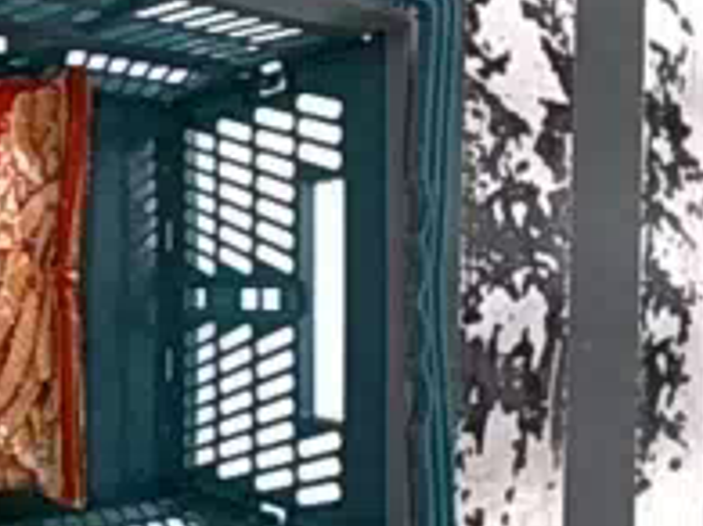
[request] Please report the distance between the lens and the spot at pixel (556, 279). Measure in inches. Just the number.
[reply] 76.2
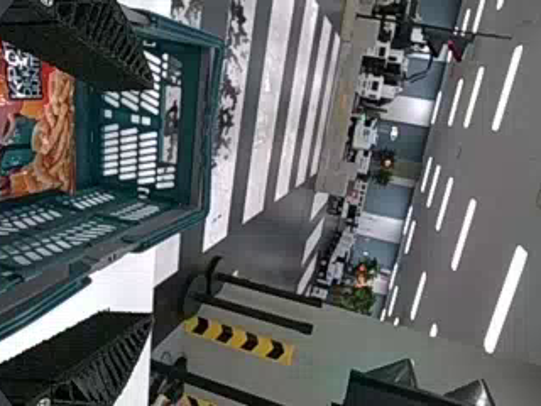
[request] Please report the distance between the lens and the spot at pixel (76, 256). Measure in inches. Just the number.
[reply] 11.7
